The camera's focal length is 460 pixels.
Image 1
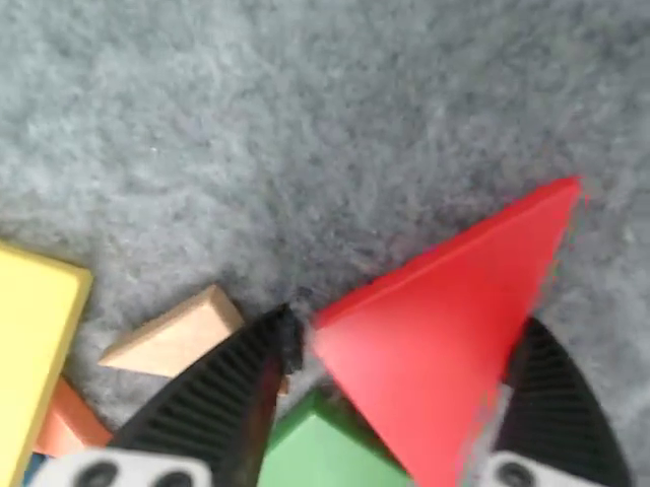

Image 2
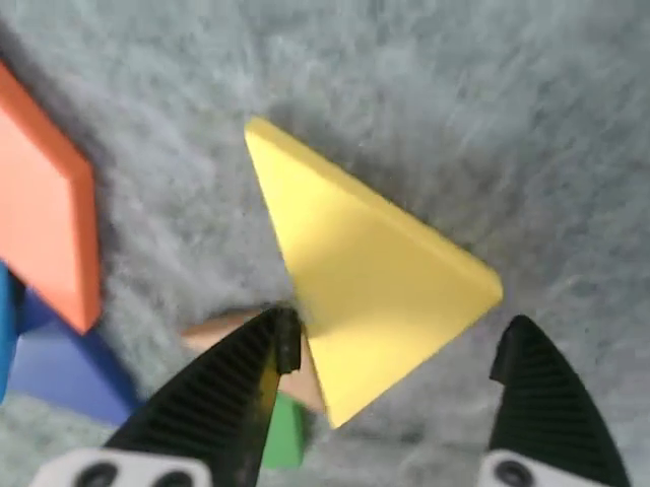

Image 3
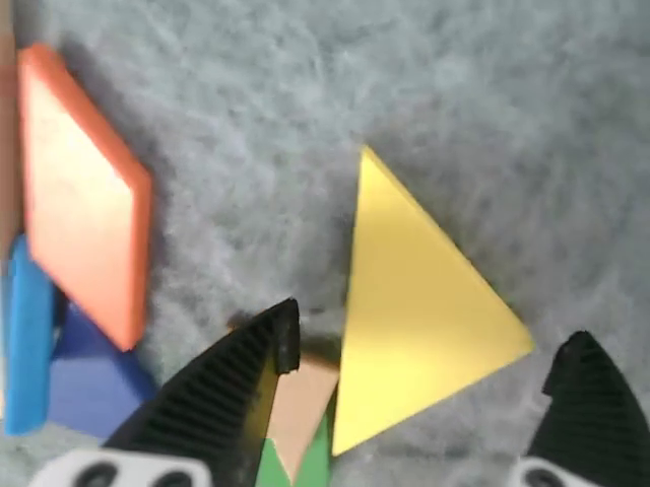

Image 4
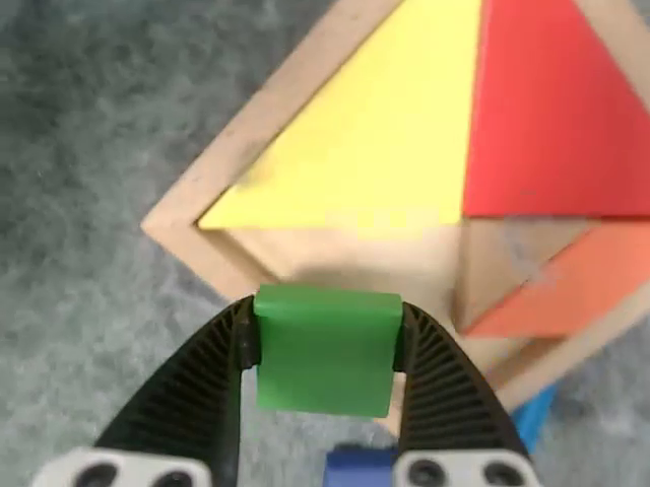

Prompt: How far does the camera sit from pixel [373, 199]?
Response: 124 mm.

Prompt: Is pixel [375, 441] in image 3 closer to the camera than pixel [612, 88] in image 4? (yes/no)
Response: No.

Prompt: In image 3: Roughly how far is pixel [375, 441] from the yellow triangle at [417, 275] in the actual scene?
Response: 69 mm.

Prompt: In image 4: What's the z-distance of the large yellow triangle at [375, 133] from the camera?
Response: 118 mm.

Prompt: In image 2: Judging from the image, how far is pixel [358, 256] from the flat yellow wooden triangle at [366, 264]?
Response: 3 mm.

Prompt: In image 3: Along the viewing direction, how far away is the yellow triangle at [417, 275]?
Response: 112 mm.

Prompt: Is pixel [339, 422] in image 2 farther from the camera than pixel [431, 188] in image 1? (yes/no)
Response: Yes.

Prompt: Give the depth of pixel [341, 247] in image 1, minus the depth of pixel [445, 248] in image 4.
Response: -24 mm.

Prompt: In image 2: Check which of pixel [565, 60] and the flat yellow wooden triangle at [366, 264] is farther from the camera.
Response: The flat yellow wooden triangle at [366, 264].

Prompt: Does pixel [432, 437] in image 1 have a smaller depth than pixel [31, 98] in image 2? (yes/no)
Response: No.

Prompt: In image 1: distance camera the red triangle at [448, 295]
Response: 106 mm.

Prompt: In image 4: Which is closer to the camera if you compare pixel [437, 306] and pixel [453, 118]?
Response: Pixel [453, 118].

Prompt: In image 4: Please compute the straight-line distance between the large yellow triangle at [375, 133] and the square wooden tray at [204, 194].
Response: 49 mm.

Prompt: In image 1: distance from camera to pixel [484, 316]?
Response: 108 mm.

